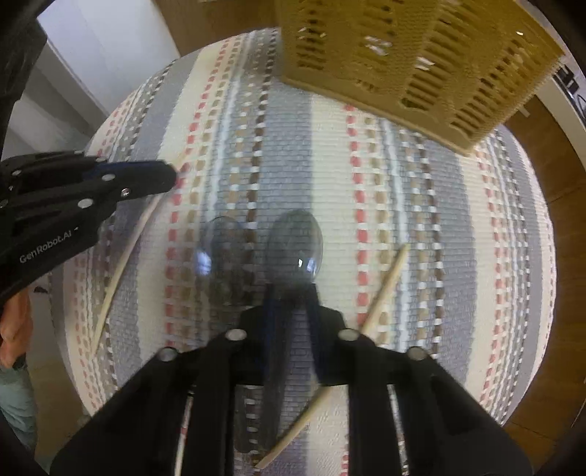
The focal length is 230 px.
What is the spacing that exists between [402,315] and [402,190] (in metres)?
0.078

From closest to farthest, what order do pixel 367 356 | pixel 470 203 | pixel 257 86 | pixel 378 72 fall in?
1. pixel 367 356
2. pixel 378 72
3. pixel 470 203
4. pixel 257 86

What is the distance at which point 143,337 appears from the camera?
0.120 metres

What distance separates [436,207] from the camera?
0.127 m

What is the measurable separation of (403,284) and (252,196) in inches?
4.13

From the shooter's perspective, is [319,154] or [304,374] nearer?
[304,374]

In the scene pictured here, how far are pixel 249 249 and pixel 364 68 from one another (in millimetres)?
135

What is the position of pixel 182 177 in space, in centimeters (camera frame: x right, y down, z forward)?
(-7.6, -4.3, 14.0)

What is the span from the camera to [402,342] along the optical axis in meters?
0.113

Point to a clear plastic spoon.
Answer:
[295,248]

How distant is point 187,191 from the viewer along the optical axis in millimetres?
137

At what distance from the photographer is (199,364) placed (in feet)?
0.212

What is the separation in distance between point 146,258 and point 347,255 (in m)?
0.130

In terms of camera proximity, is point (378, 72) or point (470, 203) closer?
point (378, 72)

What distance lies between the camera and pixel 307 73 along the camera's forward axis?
0.133m

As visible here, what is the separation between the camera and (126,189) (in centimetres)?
8.5

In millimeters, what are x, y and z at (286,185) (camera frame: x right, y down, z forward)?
(-3, -32, 134)

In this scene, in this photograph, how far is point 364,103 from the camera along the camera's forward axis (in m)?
0.136
